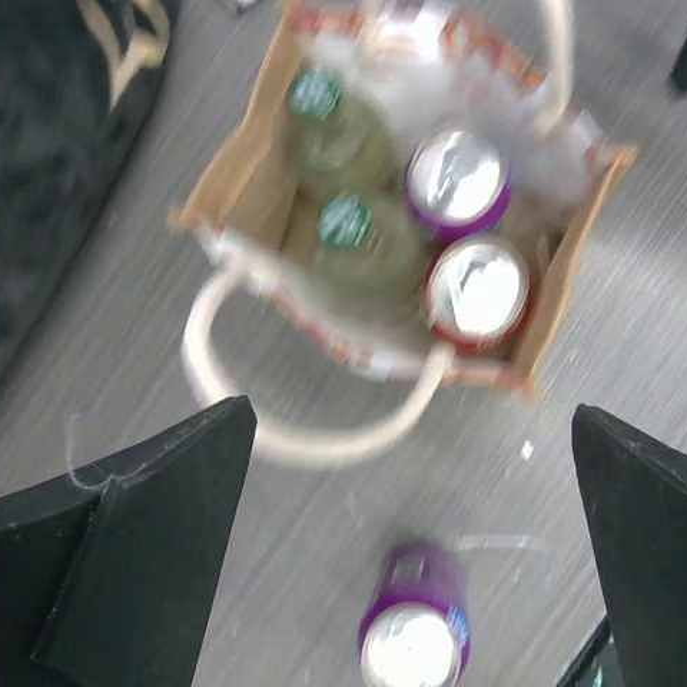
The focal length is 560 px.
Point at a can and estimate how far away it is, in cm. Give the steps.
Position in the image: (414, 630)
Edges: (365, 614), (465, 614)
Apparent size = 465 - 365 = 100 px
True size ≈ 5.7 cm
Distance = focal length × true size / apparent size = 560 × 5.7 / 100 = 31.9 cm
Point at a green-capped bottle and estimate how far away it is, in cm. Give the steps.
Position in the image: (341, 146)
Edges: (288, 141), (381, 121)
Apparent size = √((381 - 288)² + (141 - 121)²) = 95 px
True size ≈ 5.4 cm
Distance = focal length × true size / apparent size = 560 × 5.4 / 95 = 31.8 cm
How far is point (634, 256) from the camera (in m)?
0.423
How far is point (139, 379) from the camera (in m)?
0.441
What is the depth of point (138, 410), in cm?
44.0
